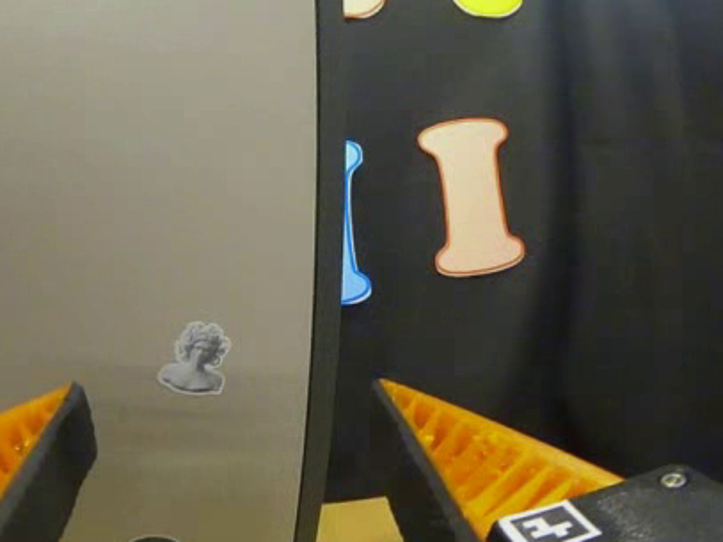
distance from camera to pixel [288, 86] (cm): 25.6
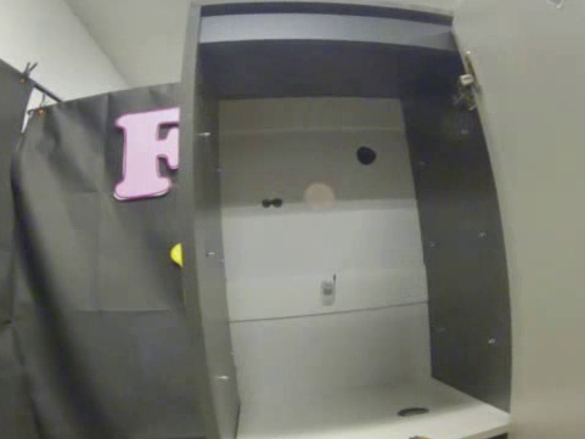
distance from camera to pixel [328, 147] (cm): 73.0
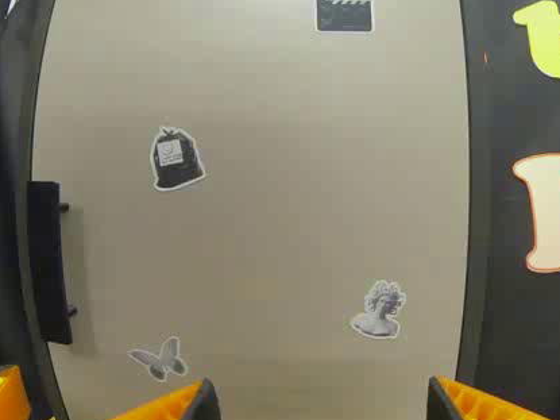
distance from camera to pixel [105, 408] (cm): 31.2
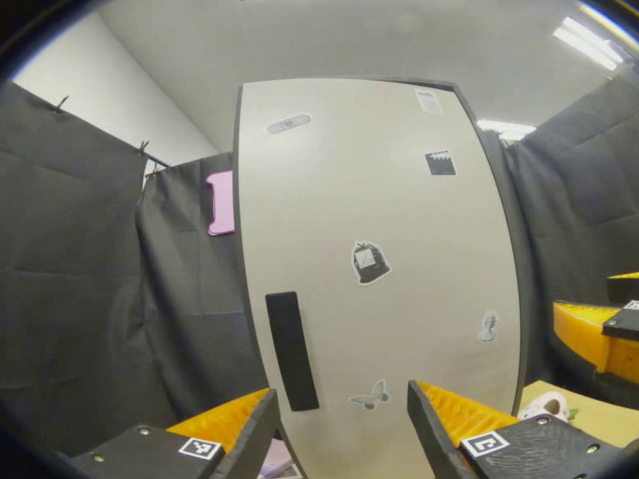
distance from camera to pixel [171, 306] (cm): 92.0
